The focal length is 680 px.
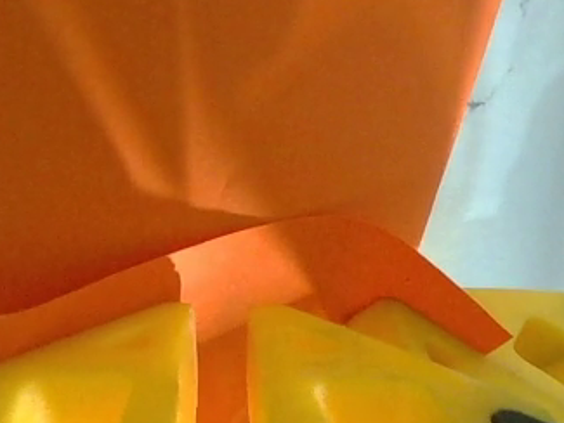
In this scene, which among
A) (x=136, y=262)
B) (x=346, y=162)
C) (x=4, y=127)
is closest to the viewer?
(x=4, y=127)

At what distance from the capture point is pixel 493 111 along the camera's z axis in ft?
0.464

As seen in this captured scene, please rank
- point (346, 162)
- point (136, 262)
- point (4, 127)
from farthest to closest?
point (346, 162)
point (136, 262)
point (4, 127)

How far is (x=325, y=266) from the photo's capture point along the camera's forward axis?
111mm

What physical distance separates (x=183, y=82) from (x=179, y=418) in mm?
35

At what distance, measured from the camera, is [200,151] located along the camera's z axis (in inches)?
3.21

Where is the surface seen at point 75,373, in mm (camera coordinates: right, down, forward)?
(-21, 17, 71)

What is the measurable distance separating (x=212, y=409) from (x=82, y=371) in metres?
0.036

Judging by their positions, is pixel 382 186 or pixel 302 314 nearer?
pixel 302 314

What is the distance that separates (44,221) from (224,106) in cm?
2.6

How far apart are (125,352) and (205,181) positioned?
0.023 meters

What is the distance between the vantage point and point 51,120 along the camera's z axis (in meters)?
0.064

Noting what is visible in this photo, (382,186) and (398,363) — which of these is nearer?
(398,363)

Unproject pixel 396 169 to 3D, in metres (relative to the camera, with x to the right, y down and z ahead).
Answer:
(0.019, -0.007, 0.118)

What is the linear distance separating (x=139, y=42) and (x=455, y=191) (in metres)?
0.090

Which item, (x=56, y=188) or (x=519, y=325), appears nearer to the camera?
(x=56, y=188)

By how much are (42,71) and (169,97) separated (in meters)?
0.016

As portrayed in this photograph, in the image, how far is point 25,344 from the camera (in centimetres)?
7.3

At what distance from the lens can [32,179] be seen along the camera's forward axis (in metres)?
0.066

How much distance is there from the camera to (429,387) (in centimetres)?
7.2

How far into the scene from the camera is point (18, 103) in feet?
0.200

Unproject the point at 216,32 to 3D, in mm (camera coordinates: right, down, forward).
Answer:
(-7, -20, 75)

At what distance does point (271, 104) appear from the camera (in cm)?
8.8
